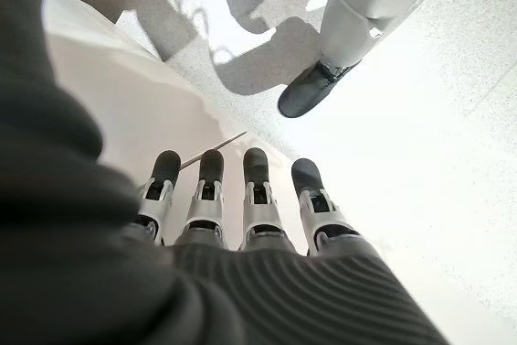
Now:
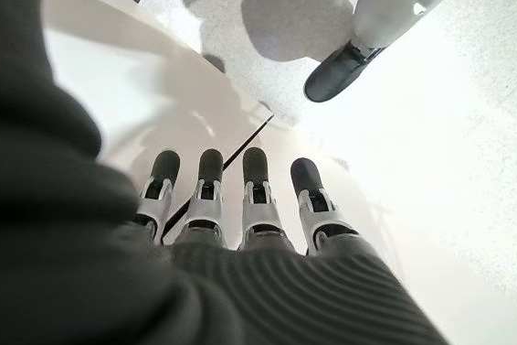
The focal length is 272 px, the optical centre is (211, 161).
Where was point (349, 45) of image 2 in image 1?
[319, 63]
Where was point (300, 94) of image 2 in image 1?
[275, 111]
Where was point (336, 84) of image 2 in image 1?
[308, 100]
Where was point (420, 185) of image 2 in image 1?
[397, 199]
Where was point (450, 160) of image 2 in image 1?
[423, 173]
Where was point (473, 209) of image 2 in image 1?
[450, 221]
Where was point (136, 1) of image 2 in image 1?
[113, 21]
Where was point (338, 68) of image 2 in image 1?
[309, 85]
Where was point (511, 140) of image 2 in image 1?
[480, 152]
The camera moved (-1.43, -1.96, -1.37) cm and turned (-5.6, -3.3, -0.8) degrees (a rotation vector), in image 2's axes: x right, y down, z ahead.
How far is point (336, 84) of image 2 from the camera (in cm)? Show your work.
Same point in image 1: (308, 100)
Lens distortion: small
With the camera's turn undone = (308, 100) rotated by (5.6, 3.3, 0.8) degrees = (330, 71)
Shift in y = 71 − 84 = -13 px
Pixels from centre = 71 − 161 = -90 px
Depth = (focal length × move down − pixels from centre × move ahead) / shift = (272 × (-1.96) − (-90) × (-1.37)) / (-13) = (-533.12 − 123.3) / (-13) = -656.42 / (-13) = 50.5 cm
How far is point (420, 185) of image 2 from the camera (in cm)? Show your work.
Same point in image 1: (397, 199)
Lens distortion: small
With the camera's turn undone = (397, 199) rotated by (5.6, 3.3, 0.8) degrees = (419, 176)
Shift in y = 176 − 185 = -9 px, too small to triangulate
Depth ≈ 53.4 cm
